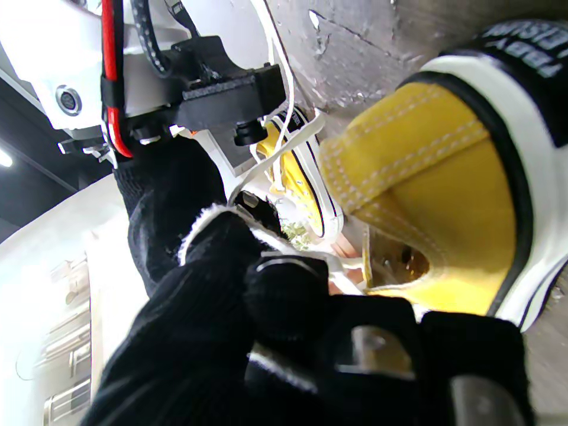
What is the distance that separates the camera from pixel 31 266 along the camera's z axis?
771mm

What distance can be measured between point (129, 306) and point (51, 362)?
0.181m

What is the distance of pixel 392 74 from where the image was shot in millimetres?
161

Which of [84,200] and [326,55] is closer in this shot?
[326,55]

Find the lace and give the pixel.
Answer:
(281, 148)

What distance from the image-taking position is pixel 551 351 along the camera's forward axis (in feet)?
0.538

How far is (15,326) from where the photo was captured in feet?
2.266

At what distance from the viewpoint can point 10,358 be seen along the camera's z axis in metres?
0.648

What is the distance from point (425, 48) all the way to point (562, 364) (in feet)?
0.567

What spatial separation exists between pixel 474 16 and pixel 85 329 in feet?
2.471

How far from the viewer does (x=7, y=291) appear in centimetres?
75.5

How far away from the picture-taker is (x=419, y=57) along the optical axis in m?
0.134

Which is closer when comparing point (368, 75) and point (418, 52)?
point (418, 52)

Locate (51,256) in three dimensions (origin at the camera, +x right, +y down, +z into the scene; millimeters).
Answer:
(-546, 103, 767)

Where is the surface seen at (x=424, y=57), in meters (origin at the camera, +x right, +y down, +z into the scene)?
(0.057, -0.062, 0.132)

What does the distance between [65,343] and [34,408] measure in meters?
0.114

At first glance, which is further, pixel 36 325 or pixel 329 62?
pixel 36 325

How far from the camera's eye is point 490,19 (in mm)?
97
